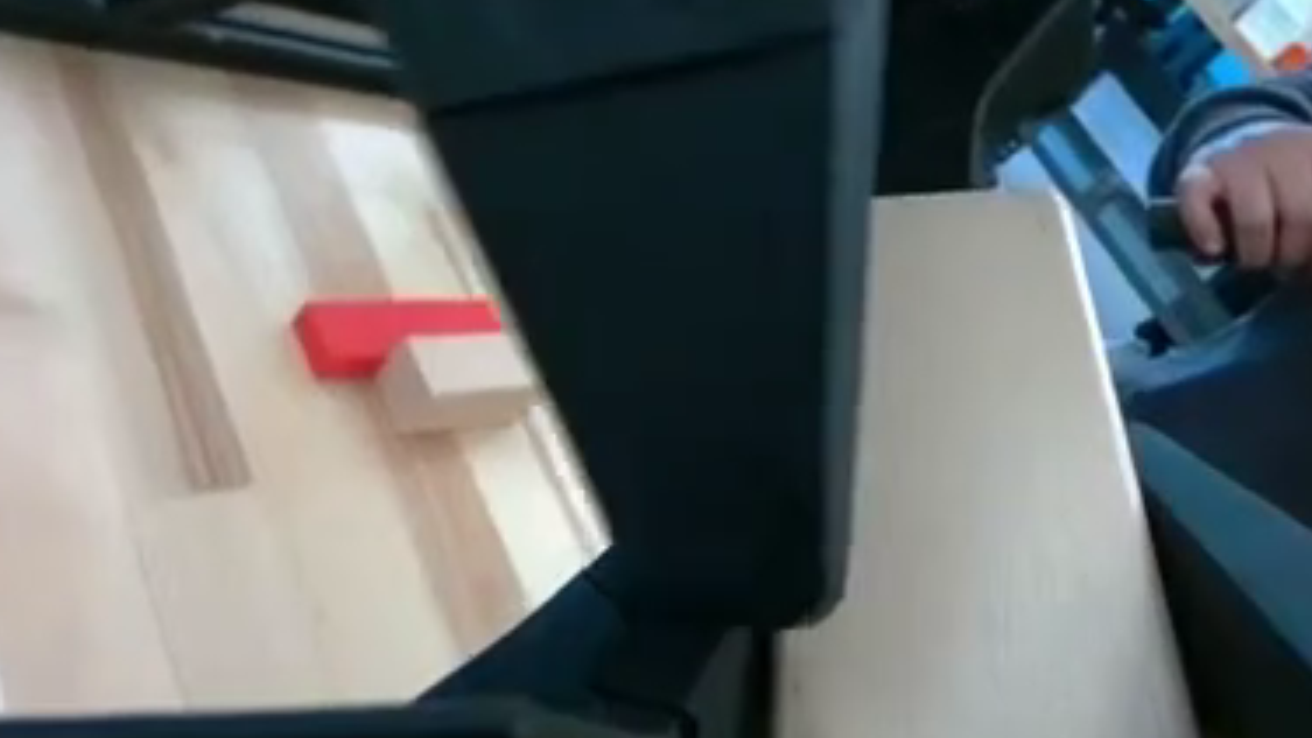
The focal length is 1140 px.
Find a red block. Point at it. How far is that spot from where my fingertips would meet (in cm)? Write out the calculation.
Where the fingertips would meet: at (924, 490), depth: about 11.0 cm
Red block: at (344, 330), depth: about 45.2 cm
Ahead = object depth - fingertip depth = 45.2 - 11.0 = 34.2 cm
Right of the fingertips: about -20.0 cm
Down from the fingertips: about -0.4 cm
Straight-line distance = sqrt(ahead^2 + right^2 + down^2) = sqrt(34.2^2 + (-20.0)^2 + (-0.4)^2) = 39.6 cm
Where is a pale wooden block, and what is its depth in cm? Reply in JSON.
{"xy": [984, 669], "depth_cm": 7.9}
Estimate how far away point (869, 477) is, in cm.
9.1
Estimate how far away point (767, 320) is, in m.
0.07
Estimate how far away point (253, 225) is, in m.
0.47
